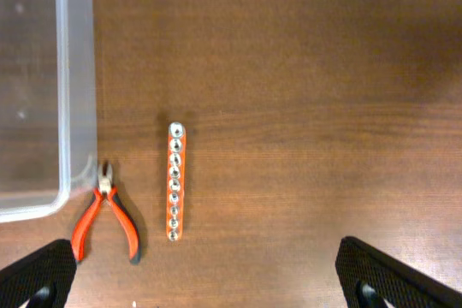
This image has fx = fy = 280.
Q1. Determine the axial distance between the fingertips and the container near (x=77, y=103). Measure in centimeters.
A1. Still 16.1 centimeters.

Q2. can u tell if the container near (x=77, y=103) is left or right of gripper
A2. The answer is left.

